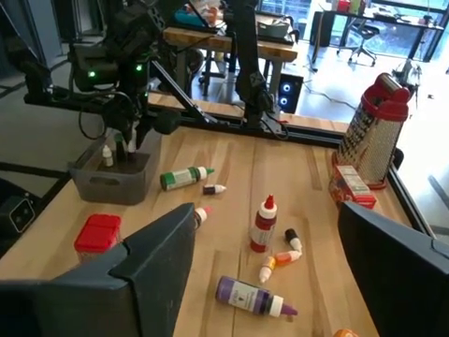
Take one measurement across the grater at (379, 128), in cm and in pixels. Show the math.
Real size ≈ 11.3 cm
Edges: (352, 118), (397, 136)
Apparent size = √((397 - 352)² + (136 - 118)²) = 48 px
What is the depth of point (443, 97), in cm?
369.0
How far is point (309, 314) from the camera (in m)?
0.45
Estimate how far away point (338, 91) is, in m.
3.63
